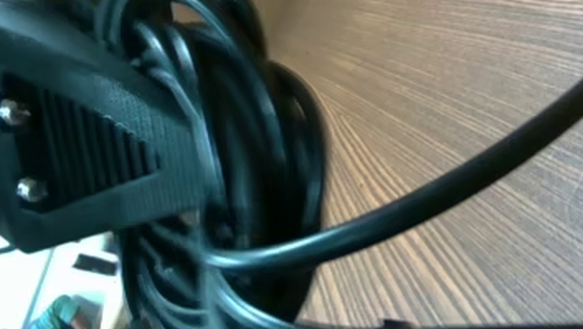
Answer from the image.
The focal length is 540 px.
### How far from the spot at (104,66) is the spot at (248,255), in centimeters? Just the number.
5.2

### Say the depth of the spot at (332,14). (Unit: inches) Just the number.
22.7

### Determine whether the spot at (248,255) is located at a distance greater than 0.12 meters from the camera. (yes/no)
No.

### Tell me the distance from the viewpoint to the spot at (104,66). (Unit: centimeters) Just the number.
10.6

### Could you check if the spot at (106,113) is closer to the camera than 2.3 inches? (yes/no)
No.

